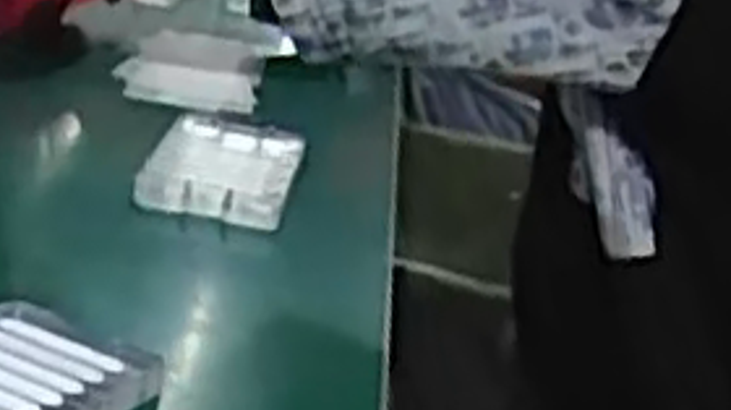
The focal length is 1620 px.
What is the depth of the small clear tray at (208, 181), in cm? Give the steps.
Edge pixels: (142, 164), (291, 191)
Real span ≈ 7.5 cm
Span in pixels = √((291 − 142)² + (191 − 164)²) = 151 px
Distance = focal length × real span ÷ span in pixels = 1620 × 7.5 ÷ 151 = 80.5 cm
